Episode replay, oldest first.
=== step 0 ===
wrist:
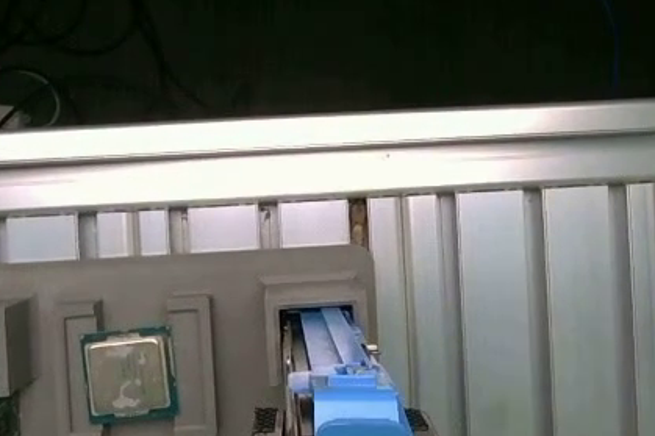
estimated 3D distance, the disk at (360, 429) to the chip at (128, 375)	6.1 inches
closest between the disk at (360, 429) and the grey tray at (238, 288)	the disk
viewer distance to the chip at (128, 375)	9.8 inches
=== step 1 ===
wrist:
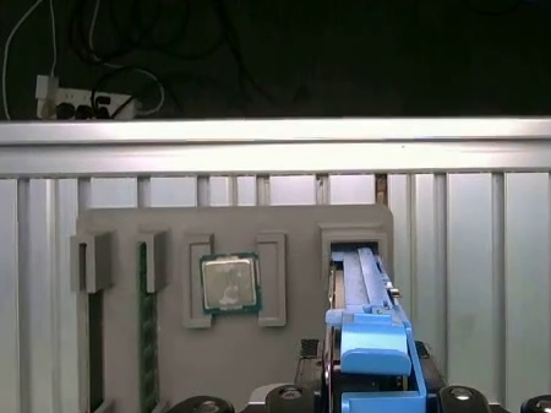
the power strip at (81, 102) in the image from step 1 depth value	44.1 inches
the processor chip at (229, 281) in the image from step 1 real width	1.4 inches
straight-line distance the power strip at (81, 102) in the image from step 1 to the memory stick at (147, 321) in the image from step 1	38.9 inches
